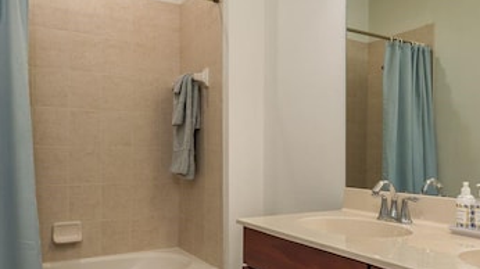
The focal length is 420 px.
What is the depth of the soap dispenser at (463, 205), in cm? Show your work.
Opposite edges: (467, 181), (463, 228)
Real size ~ 14.6 cm
Apparent size = sqrt((467 - 463)**2 + (228 - 181)**2) = 47 px
Depth = focal length * real size / apparent size = 420 * 14.6 / 47 = 130.5 cm
